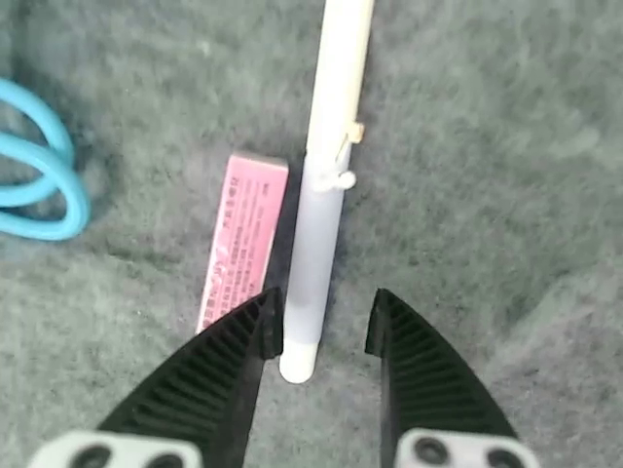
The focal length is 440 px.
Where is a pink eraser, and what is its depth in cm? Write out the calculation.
Position in the image: (240, 244)
Edge pixels: (212, 241), (269, 252)
Apparent size = sqrt((269 - 212)**2 + (252 - 241)**2) = 58 px
Physical size ~ 1.6 cm
Distance from the camera = focal length * physical size / apparent size = 440 * 1.6 / 58 = 12.1 cm
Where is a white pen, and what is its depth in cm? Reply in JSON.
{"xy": [327, 184], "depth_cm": 12.2}
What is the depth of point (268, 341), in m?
0.116
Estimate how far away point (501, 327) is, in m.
0.140
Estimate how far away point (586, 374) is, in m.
0.144
